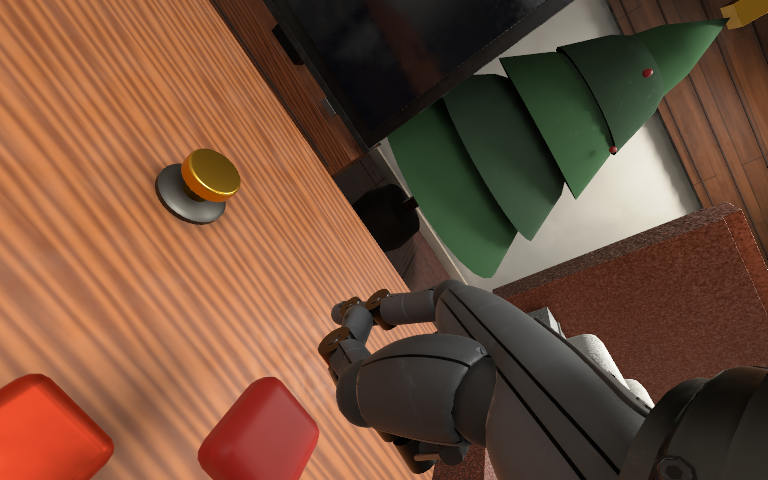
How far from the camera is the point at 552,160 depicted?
158.1 cm

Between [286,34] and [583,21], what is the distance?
6.341 feet

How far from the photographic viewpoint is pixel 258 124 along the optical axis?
0.638 m

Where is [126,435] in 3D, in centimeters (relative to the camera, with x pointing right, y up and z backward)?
(-22.6, -17.1, -30.0)

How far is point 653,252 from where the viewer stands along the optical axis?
1.886 m

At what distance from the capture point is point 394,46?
1.303 metres

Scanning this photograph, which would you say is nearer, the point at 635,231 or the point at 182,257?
the point at 182,257

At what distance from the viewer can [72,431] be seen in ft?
0.492

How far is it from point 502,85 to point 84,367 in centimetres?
175.2

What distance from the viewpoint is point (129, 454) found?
296mm

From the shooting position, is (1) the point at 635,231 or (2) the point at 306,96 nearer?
(2) the point at 306,96

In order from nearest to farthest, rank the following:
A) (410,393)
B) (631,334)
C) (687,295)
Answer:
(410,393), (687,295), (631,334)

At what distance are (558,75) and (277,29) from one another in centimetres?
121.2

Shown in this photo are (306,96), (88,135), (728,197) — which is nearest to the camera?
(88,135)

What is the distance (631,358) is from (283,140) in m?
2.512

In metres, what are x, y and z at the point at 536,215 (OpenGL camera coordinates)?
(0.745, 0.120, -1.670)

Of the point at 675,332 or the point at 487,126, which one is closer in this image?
the point at 487,126

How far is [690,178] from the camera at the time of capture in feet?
7.574

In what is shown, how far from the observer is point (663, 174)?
2400mm

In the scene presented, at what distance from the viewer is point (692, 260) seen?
1845 millimetres

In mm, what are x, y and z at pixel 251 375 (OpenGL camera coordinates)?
(-161, -164, -415)

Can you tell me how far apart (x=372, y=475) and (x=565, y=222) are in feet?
8.902

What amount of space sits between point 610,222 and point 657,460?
3.106 meters
